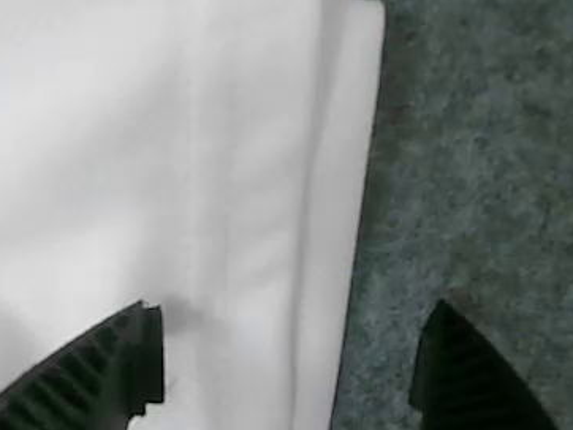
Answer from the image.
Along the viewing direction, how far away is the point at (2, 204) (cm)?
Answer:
11.4 cm
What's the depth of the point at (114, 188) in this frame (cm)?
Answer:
11.4 cm
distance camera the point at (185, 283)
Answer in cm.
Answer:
11.9 cm
